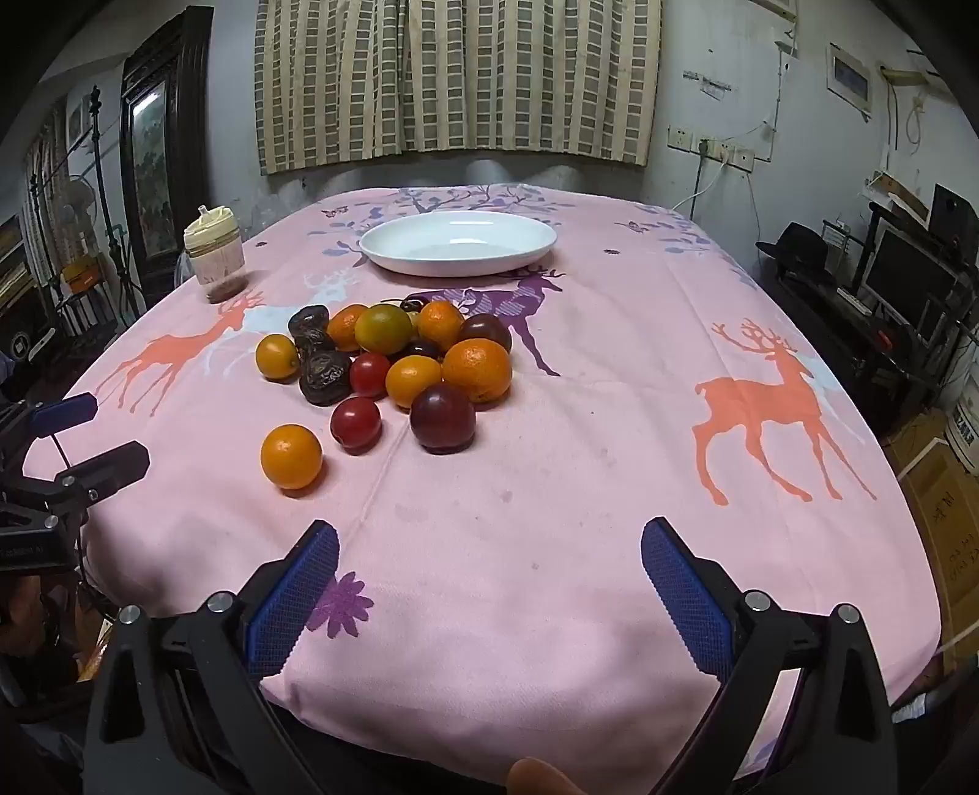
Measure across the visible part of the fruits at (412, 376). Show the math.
True size: about 3.9 cm
Edge pixels: (388, 396), (435, 359)
Size in the image = sqrt((435 - 388)^2 + (396 - 359)^2) = 60 px
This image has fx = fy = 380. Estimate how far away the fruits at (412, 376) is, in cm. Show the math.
Distance = focal length * true size / size in the image = 380 * 3.9 / 60 = 24.7 cm
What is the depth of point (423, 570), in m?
0.157
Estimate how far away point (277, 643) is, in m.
0.065
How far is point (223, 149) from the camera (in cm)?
102.0
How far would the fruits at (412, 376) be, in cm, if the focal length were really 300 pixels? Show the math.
Distance = focal length * true size / size in the image = 300 * 3.9 / 60 = 19.5 cm
